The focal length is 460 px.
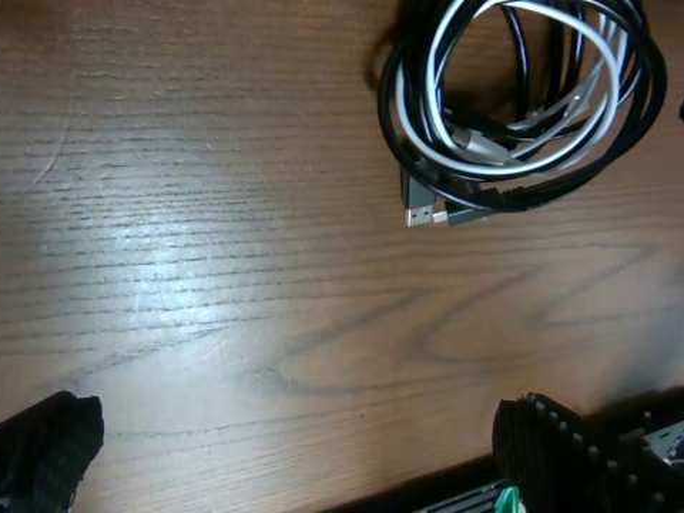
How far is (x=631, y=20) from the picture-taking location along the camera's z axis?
17.4 centimetres

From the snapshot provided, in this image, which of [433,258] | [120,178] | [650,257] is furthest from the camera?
[650,257]

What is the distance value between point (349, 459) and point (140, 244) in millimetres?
224

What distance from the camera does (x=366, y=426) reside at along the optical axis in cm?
31.0

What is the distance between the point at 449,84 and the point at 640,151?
14.8 centimetres

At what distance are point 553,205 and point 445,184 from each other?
112 millimetres

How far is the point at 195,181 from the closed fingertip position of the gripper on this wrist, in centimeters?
11.1

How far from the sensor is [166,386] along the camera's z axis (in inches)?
8.64

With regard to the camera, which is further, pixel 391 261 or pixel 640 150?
pixel 640 150

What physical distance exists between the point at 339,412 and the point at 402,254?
0.377 feet

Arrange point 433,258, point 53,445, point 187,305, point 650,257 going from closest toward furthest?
1. point 53,445
2. point 187,305
3. point 433,258
4. point 650,257

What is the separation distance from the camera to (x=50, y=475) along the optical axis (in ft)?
0.26

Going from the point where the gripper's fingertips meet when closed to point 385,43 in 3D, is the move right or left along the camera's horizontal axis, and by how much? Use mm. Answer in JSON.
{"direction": "right", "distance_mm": 26}

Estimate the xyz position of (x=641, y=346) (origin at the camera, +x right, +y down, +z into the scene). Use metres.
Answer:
(0.259, 0.079, 0.423)

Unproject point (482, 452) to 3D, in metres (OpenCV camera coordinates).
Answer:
(0.118, 0.167, 0.404)

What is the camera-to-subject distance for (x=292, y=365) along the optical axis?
25.0 cm

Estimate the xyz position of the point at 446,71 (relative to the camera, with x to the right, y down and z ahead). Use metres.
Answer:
(0.043, -0.077, 0.196)

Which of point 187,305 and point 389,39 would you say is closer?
point 389,39

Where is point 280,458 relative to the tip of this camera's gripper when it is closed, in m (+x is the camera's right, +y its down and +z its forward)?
(-0.030, 0.093, 0.194)

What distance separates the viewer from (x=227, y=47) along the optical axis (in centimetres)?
15.4

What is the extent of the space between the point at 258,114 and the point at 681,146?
264 millimetres

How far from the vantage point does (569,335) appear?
1.177ft

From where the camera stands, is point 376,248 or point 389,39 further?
point 376,248

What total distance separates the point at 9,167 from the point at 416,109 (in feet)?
0.47

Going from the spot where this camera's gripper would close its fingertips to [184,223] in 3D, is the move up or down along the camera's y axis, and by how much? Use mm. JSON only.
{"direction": "up", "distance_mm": 47}

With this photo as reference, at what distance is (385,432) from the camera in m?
0.33

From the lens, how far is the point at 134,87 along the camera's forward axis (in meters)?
0.15
